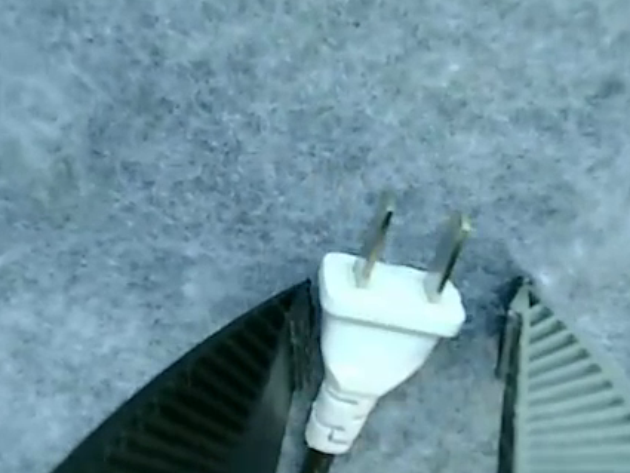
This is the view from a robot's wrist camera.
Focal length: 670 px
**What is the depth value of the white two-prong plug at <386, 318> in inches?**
I'd say 4.3 in.

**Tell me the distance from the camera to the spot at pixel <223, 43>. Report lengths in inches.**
Estimated at 4.1 in.

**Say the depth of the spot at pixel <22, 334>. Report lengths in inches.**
It's 5.0 in away.

